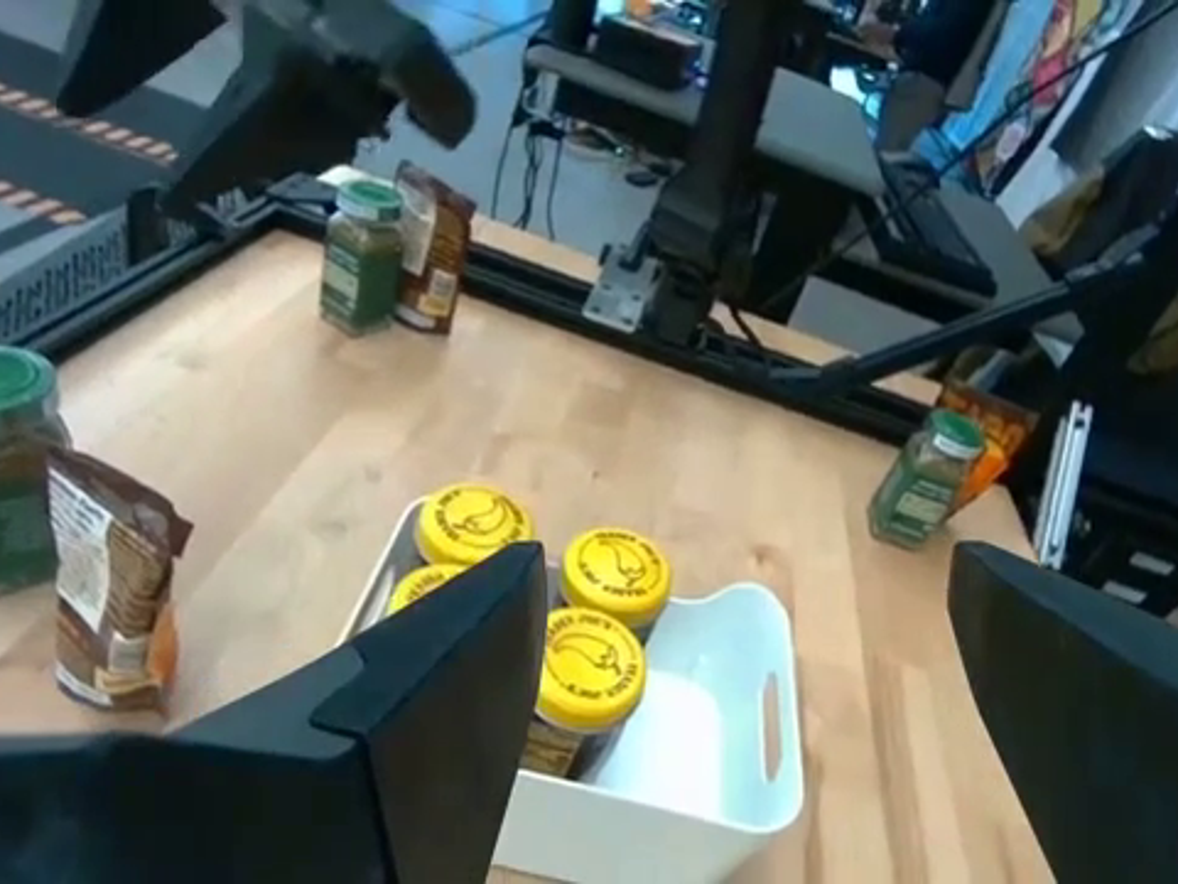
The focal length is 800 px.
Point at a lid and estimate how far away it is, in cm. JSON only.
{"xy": [592, 676], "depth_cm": 29.6}
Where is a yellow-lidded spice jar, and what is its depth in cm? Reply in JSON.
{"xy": [477, 519], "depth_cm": 33.8}
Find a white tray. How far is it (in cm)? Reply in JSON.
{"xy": [641, 818], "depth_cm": 29.8}
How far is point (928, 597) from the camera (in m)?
0.593
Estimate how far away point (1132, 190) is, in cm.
148.6
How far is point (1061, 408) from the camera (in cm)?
73.4
